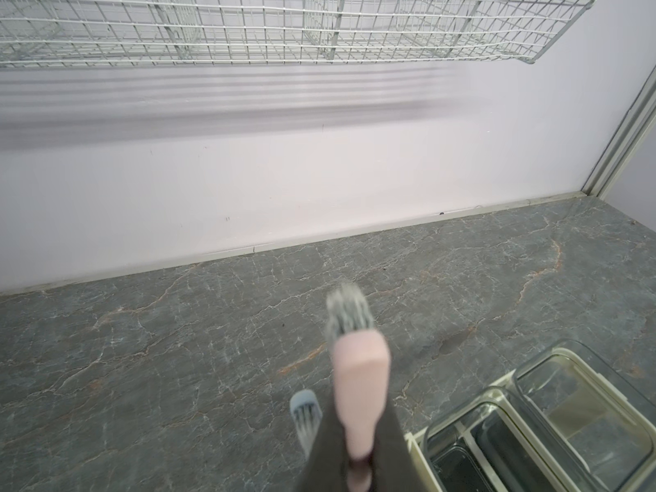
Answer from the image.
| estimated 3D distance, point <612, 85> to point <549, 278> | 37.1cm. |
| point <275, 329>/point <492, 238> closer to camera | Point <275, 329>. |
| point <529, 80> camera range | 41.6cm. |
| distance from point <492, 238> to point <275, 329> | 38.2cm. |
| range to point <549, 278> | 39.0cm. |
| line length point <529, 80> to point <92, 290> | 70.8cm. |
| point <139, 206> z-depth | 40.3cm. |
